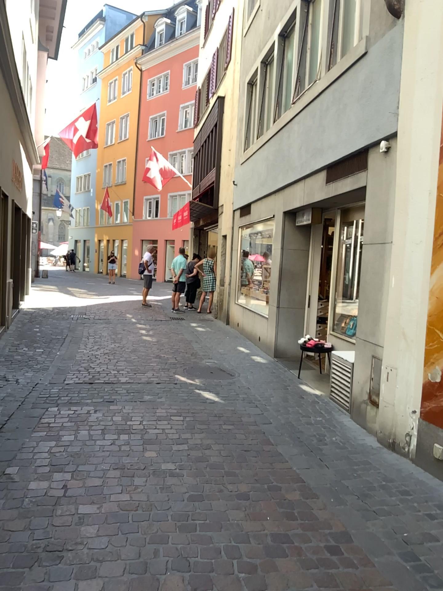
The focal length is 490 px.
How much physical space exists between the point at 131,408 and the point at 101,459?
1.16 m

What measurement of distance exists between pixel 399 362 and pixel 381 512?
1.28 m

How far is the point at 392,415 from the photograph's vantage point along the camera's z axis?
393 cm

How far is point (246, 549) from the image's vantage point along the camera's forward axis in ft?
7.96

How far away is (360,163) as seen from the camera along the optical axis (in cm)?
491

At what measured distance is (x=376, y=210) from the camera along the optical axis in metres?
4.41

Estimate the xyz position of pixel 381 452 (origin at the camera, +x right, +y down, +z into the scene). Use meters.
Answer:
(1.24, 1.24, 3.86)

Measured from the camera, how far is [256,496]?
118 inches

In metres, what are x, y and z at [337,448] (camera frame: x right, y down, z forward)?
(0.91, 1.22, 3.93)

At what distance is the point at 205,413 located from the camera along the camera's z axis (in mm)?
4586

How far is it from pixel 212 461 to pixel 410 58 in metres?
3.34

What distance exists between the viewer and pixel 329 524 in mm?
2740

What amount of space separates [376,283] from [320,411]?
1.40m

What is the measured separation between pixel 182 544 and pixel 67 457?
1.32m

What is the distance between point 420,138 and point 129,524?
326 cm

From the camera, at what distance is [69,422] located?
4.09m

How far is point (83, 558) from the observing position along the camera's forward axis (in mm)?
2281

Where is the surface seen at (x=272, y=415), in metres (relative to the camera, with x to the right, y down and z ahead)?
(0.47, 1.15, 4.68)
